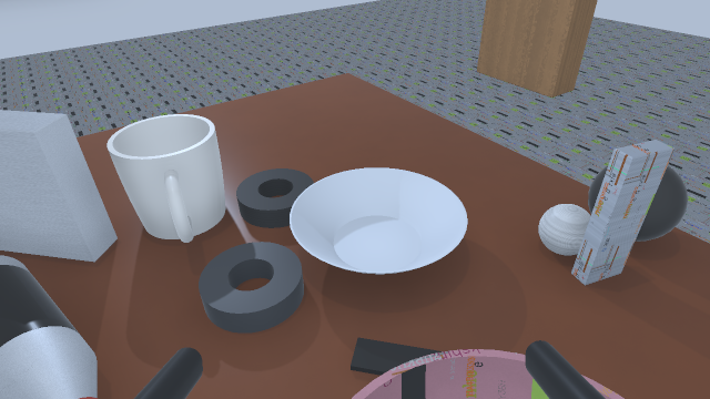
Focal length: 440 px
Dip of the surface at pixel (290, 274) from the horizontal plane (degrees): 0°
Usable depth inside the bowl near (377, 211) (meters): 0.03 metres
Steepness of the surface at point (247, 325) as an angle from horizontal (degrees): 90°
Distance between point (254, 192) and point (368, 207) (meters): 0.10 metres
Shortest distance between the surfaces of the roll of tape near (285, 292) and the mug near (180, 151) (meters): 0.02 metres
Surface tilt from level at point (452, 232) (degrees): 45°
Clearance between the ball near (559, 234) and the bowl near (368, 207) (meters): 0.06 metres
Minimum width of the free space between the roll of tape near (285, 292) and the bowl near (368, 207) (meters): 0.01 metres
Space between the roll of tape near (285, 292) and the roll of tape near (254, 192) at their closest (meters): 0.04 metres
